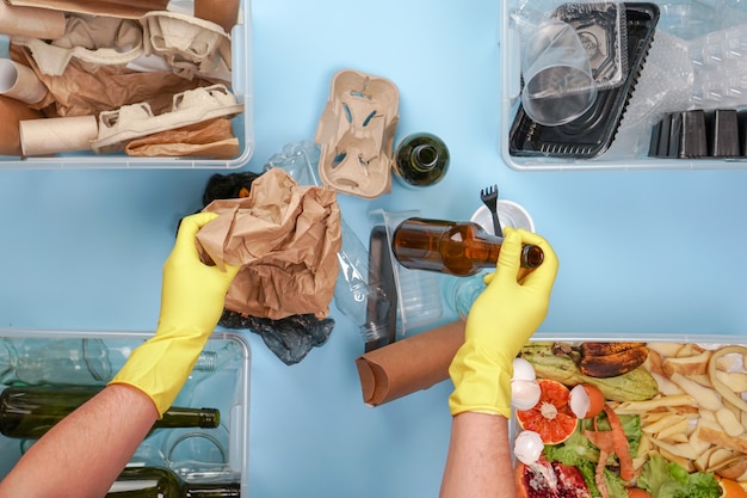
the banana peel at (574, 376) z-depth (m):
1.38
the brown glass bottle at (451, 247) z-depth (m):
1.28
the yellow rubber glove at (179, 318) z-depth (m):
1.20
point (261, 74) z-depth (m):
1.41
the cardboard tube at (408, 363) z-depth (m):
1.32
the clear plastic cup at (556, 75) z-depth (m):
1.32
